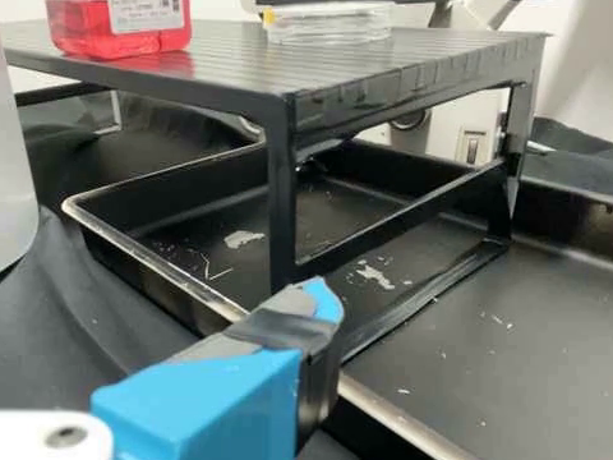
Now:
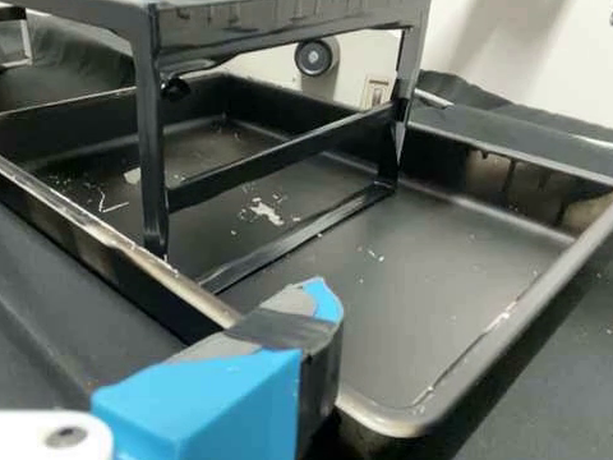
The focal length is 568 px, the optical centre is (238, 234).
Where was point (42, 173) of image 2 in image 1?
[147, 240]
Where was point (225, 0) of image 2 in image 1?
[352, 79]
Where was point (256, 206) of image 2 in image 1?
[362, 269]
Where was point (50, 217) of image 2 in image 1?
[166, 289]
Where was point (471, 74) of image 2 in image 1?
[569, 117]
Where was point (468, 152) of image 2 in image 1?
[589, 206]
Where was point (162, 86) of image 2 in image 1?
[297, 168]
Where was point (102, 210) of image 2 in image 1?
[209, 277]
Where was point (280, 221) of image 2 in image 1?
[390, 285]
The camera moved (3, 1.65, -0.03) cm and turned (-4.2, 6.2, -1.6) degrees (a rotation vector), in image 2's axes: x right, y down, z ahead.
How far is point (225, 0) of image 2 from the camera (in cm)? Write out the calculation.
In image 1: (352, 79)
Lens distortion: small
Without the rotation = (352, 79) rotated by (4.2, -6.2, 1.6) degrees = (296, 39)
Disparity in x = 296 − 225 = 71 px
Pixels from centre = 296 − 238 = 58 px
Depth = (focal length × move right − pixels from centre × move ahead) ÷ disparity = (568 × 3 − 58 × (-0.03)) ÷ 71 = (1704 − (-1.74)) ÷ 71 = 1705.74 ÷ 71 = 24.0 cm
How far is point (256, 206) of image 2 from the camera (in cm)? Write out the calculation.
In image 1: (362, 269)
Lens distortion: small
Without the rotation = (362, 269) rotated by (4.2, -6.2, 1.6) degrees = (298, 230)
Disparity in x = 298 − 256 = 42 px
Pixels from centre = 298 − 238 = 60 px
Depth = (focal length × move right − pixels from centre × move ahead) ÷ disparity = (568 × 3 − 60 × (-0.03)) ÷ 42 = (1704 − (-1.8)) ÷ 42 = 1705.8 ÷ 42 = 40.6 cm
